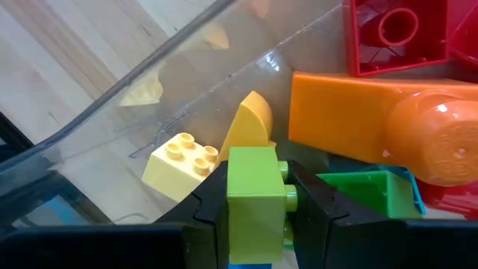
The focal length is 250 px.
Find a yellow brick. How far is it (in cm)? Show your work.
Position in the image: (180, 167)
Endpoints: (164, 193), (194, 140)
Apparent span = sqrt((194 - 164)**2 + (193 - 140)**2) = 61 px
Real span ~ 3.3 cm
Distance = focal length * real span / apparent span = 250 * 3.3 / 61 = 13.5 cm
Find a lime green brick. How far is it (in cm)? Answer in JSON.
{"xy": [256, 189], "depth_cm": 8.2}
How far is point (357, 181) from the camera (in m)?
0.090
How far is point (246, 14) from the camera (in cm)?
12.5
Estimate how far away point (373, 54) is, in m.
0.098
